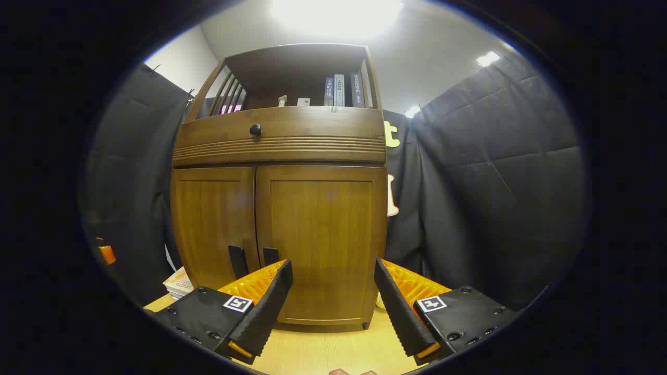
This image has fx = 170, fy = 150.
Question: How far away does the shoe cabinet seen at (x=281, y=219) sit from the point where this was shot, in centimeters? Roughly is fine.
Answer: 10

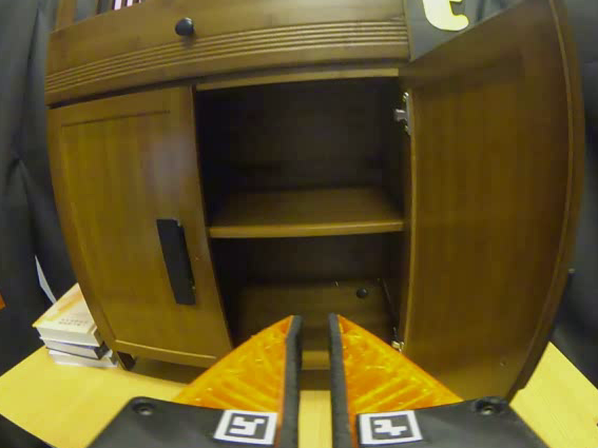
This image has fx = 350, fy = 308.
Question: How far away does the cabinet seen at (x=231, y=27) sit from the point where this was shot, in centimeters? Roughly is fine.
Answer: 35

